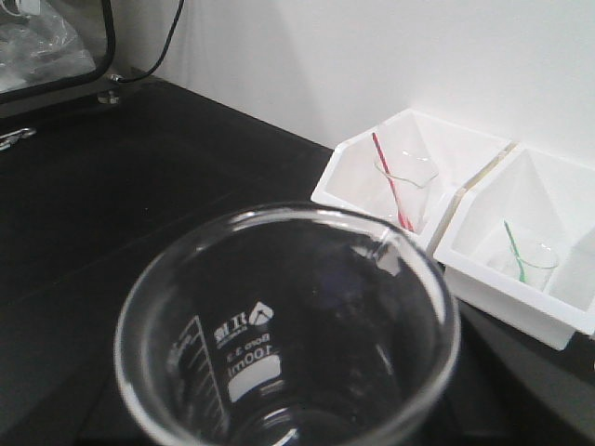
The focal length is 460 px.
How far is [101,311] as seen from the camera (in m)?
0.469

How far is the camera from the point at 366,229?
0.361 ft

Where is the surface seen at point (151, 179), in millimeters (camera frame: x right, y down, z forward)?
(-219, -44, 692)

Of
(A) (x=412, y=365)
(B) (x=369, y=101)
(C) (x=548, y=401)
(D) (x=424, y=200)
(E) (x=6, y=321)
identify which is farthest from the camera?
(B) (x=369, y=101)

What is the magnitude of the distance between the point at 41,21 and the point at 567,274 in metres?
0.890

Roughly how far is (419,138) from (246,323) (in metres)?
0.624

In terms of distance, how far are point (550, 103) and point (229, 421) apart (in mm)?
619

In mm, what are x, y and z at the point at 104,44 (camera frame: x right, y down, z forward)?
(-359, -308, 862)

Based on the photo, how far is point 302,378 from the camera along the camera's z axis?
0.391 feet

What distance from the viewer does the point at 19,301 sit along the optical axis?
1.557 feet

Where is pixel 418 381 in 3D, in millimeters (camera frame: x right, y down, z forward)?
(23, 33, 88)

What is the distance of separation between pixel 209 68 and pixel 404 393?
93.4cm

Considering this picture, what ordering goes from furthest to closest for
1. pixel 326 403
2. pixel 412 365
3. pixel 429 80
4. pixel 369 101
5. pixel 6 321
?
1. pixel 369 101
2. pixel 429 80
3. pixel 6 321
4. pixel 326 403
5. pixel 412 365

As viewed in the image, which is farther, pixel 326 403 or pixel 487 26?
pixel 487 26

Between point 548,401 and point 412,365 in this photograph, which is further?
point 412,365

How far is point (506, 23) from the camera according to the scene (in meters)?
0.589

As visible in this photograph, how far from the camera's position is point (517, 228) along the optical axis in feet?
2.041

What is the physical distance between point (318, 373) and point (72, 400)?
60 mm

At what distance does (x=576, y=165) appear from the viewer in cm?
59.7

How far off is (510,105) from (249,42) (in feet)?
1.576

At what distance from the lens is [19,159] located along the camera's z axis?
28.14 inches

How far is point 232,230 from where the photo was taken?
0.359 feet

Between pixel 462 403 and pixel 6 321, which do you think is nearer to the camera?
pixel 462 403
